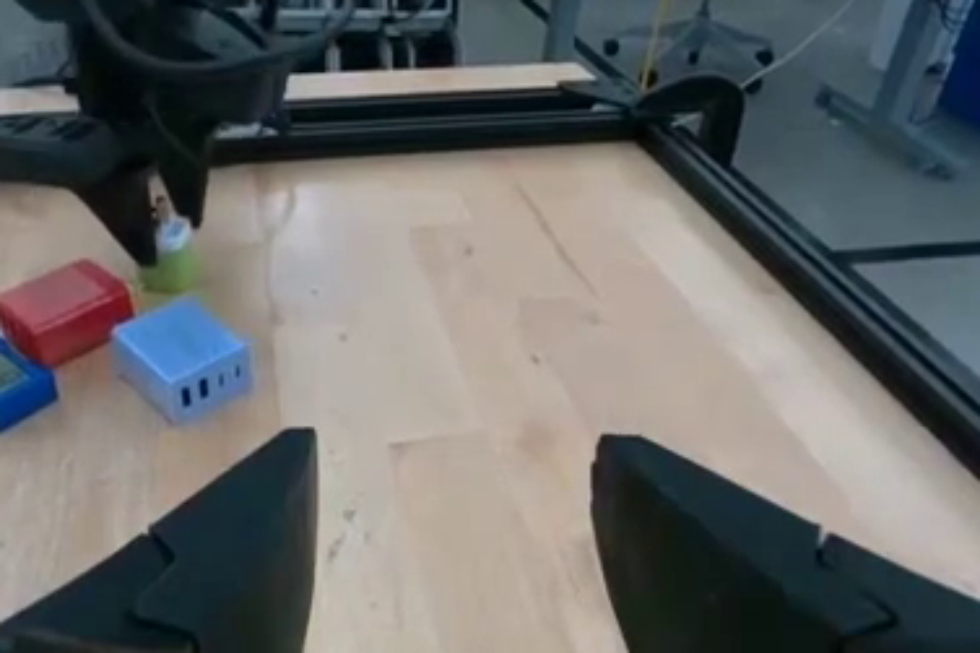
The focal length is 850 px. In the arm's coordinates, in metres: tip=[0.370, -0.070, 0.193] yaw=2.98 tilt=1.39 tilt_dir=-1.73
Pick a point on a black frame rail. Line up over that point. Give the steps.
Black frame rail: at (835, 287)
Where the gripper would land: below the picture
Offset right in the picture ≈ 0.247 m
Offset up in the picture ≈ 0.329 m
Picture right, in the arm's axes = (cos(yaw), sin(yaw)) = (cos(2.98), sin(2.98)) = (-0.987, 0.161)
Picture up, in the arm's axes = (-sin(yaw), cos(yaw)) = (-0.161, -0.987)
Move = offset right · picture right + offset up · picture up = 0.247 · (-0.987, 0.161) + 0.329 · (-0.161, -0.987) = (-0.297, -0.285) m
Target = tip + move = (0.370, -0.070) + (-0.297, -0.285) = (0.073, -0.355) m
Length of the move = √((-0.297)² + (-0.285)²) = 0.412 m
Lined up to begin with (within 0.02 m)? 0.412 ≥ 0.02, so no
